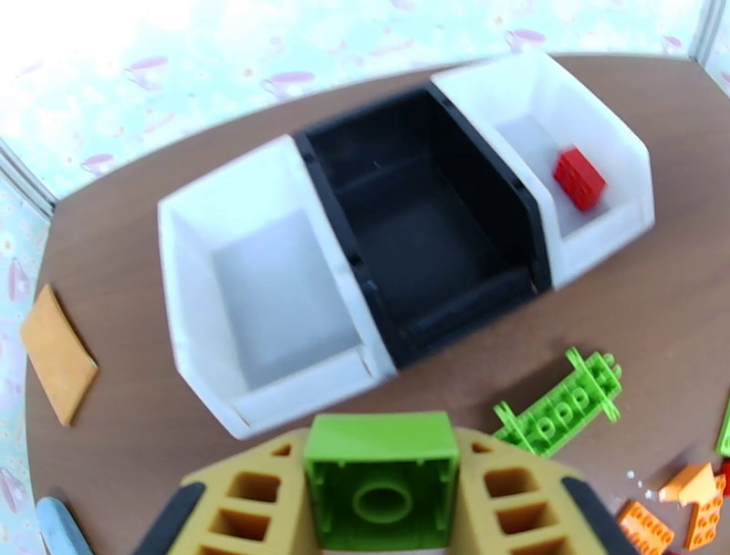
Range to pixel (521,361)? In m, please. Just the number.
Answer:
0.250
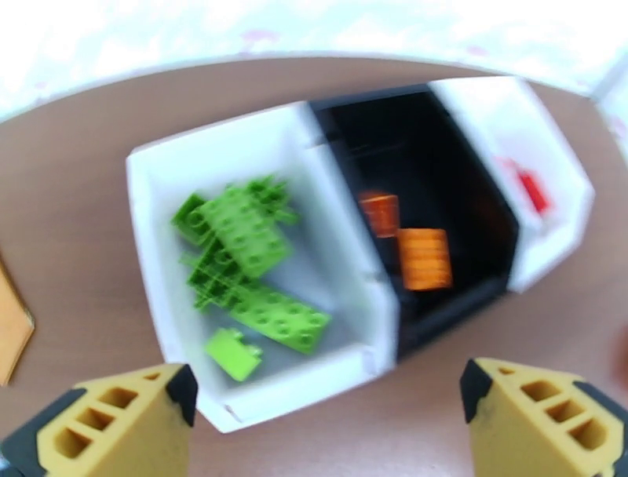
Range to pixel (318,44)? In m, please. Just the number.
Answer:
0.361
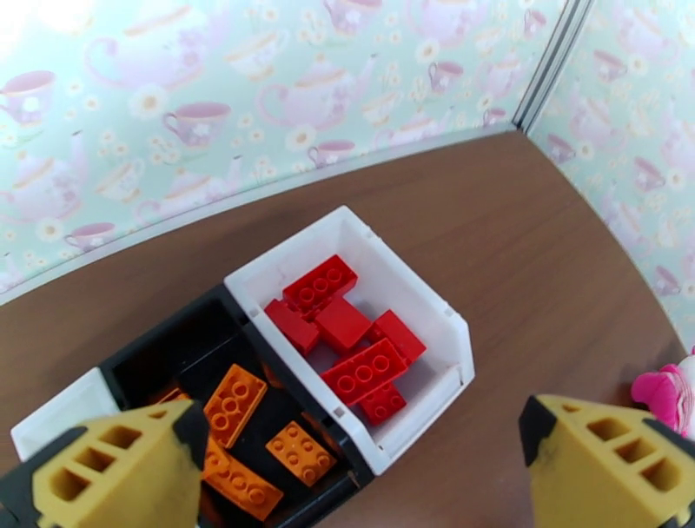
Range to pixel (339,22)? In m, please. Just the number.
Answer:
0.298
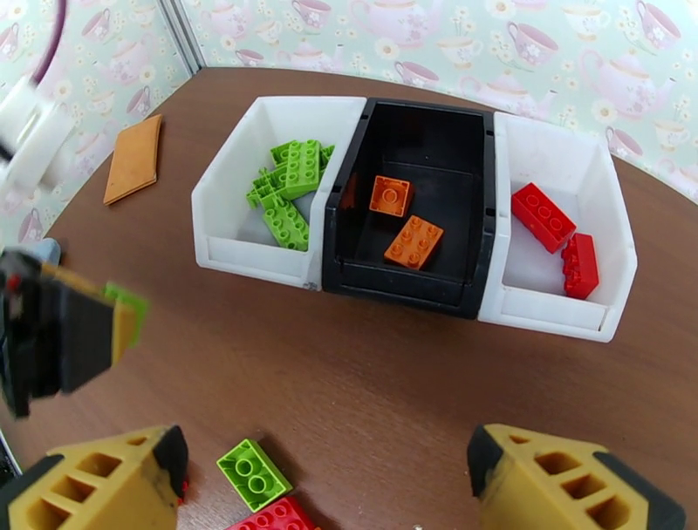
Range to pixel (403,133)? In m, please. Just the number.
Answer:
0.331
